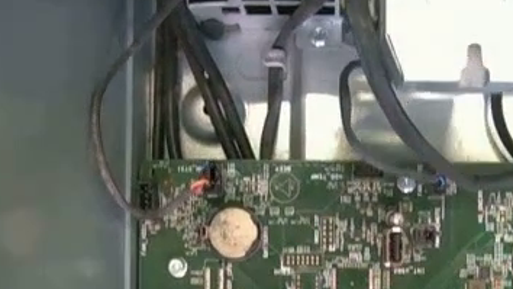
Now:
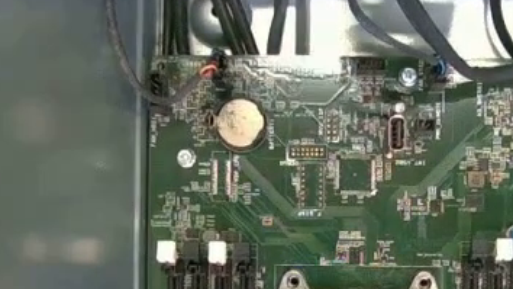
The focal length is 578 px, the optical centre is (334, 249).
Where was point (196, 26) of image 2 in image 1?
[187, 124]
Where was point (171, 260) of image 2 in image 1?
out of view
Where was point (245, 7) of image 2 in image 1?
[238, 105]
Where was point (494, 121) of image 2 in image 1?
[496, 227]
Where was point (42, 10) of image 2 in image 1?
[22, 171]
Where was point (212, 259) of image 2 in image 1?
out of view
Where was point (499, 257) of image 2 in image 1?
out of view
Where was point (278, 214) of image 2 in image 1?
out of view
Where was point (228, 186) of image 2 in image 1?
out of view
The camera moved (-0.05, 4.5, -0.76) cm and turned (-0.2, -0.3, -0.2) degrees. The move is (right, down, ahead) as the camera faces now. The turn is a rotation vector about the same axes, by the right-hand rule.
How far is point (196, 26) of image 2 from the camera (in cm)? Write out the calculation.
Same point in image 1: (187, 124)
Lens distortion: small
Corrected for the turn = (187, 124) rotated by (0.2, 0.3, 0.2) degrees = (191, 122)
Parallax in y = 122 - 26 = 96 px
Pixels from centre = 122 - 249 = -127 px
Depth = (focal length * move down - pixels from centre * move ahead) / parallax = (578 * 4.5 - (-127) * (-0.76)) / 96 = (2601 - 96.52) / 96 = 2504.48 / 96 = 26.1 cm
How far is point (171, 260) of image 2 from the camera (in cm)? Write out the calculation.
Same point in image 1: out of view, so can't triangulate
Estimated depth: about 22.9 cm
